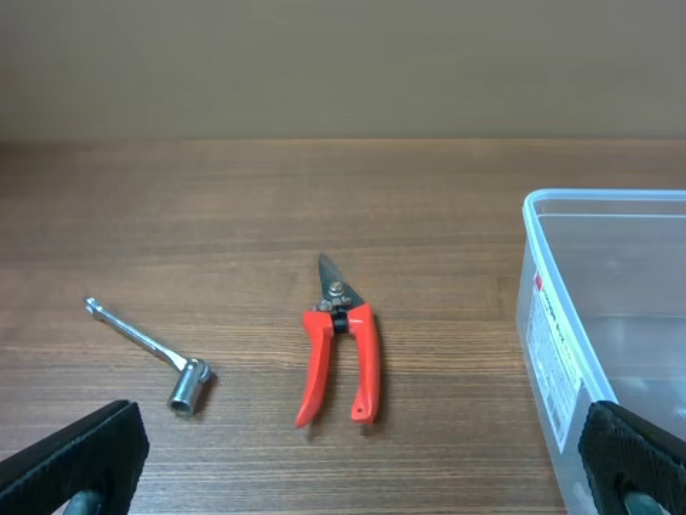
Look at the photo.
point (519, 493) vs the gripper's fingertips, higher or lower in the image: lower
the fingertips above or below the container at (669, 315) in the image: below
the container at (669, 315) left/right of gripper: right
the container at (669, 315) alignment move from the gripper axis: right 22.0 cm / down 11.2 cm
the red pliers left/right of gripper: left
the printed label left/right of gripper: right
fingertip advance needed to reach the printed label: 11.1 cm
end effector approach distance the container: 21.3 cm
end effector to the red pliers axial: 21.6 cm
